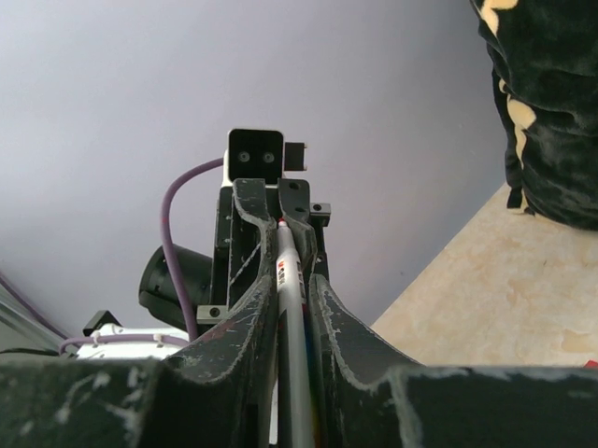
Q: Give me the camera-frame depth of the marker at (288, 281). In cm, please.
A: 14.0 centimetres
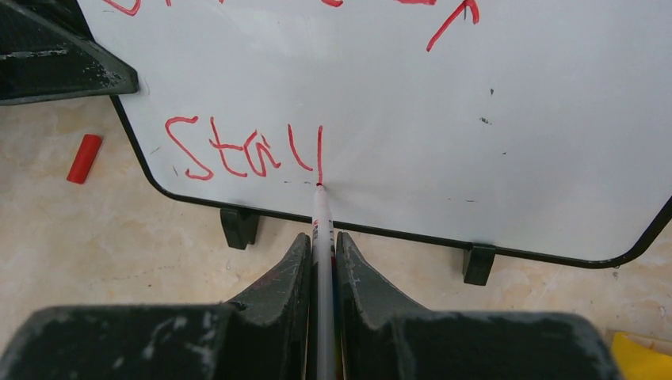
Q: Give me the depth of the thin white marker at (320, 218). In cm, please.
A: 16.2 centimetres
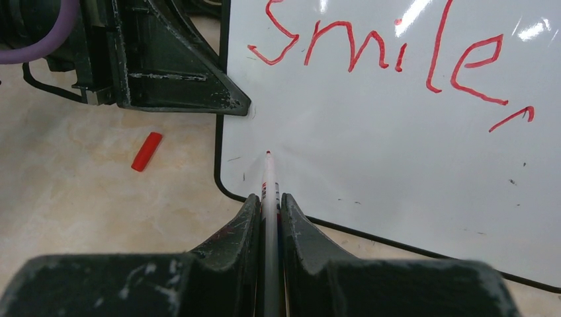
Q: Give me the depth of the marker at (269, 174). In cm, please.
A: 17.1 centimetres
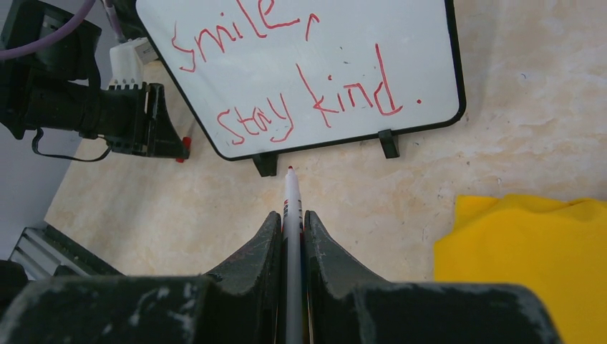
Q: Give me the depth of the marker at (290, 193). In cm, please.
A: 15.6 centimetres
